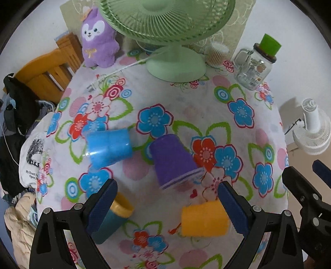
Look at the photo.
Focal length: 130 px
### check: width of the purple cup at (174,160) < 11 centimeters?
yes

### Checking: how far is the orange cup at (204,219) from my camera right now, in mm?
about 156 millimeters

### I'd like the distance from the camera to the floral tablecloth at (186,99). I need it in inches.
about 11.1 inches

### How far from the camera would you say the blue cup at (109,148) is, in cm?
about 18.5 centimeters

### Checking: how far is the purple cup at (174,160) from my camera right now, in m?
about 0.177 meters

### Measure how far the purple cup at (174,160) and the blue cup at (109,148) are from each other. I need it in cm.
about 10.2 centimeters

